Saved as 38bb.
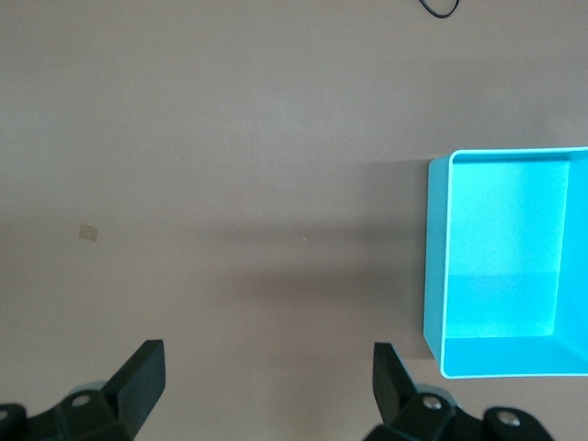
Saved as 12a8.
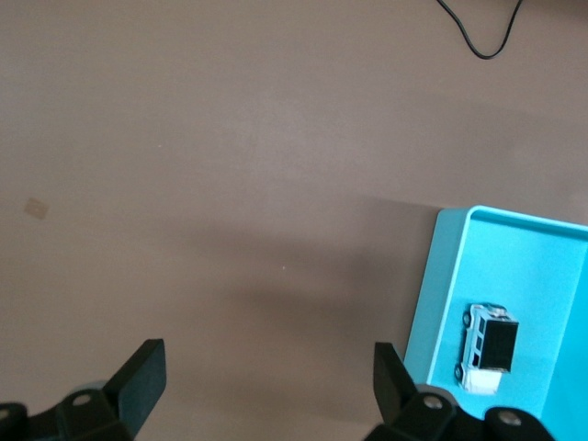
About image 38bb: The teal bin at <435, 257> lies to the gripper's right.
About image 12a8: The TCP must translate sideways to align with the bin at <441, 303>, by 18.8cm to the right.
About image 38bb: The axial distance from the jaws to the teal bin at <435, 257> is 36.1cm.
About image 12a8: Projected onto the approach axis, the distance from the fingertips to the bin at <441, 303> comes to 25.4cm.
